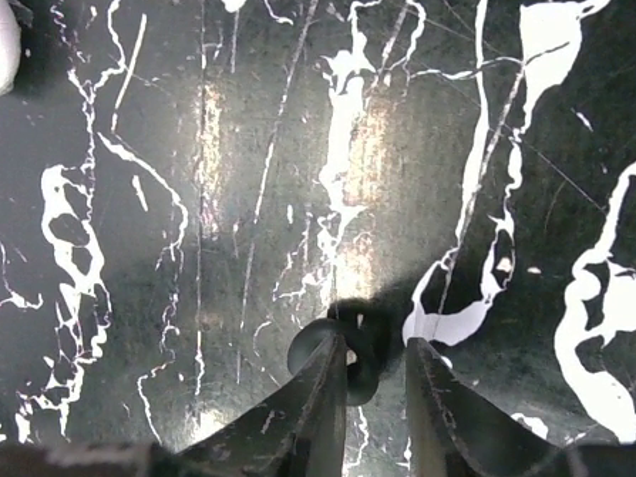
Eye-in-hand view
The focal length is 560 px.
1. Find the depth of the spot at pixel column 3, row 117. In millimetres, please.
About 196 mm
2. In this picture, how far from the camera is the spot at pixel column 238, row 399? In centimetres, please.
About 18 cm
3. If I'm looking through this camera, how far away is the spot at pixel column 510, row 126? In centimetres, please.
About 13 cm
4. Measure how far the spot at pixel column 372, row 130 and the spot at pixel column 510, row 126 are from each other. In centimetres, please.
About 3 cm
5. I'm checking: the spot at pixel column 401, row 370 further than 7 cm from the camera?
Yes
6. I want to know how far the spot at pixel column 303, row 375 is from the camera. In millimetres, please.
About 113 mm
